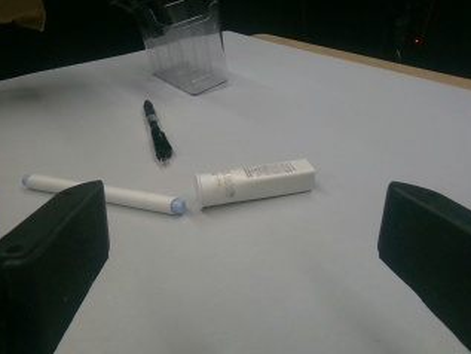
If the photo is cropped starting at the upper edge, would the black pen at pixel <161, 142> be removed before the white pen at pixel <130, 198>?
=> yes
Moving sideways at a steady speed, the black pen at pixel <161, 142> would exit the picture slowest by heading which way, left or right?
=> right
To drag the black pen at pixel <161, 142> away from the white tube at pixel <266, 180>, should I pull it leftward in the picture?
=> yes
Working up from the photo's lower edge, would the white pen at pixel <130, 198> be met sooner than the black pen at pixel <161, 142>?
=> yes
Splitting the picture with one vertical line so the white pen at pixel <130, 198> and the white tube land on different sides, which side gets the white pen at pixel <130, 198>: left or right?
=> left
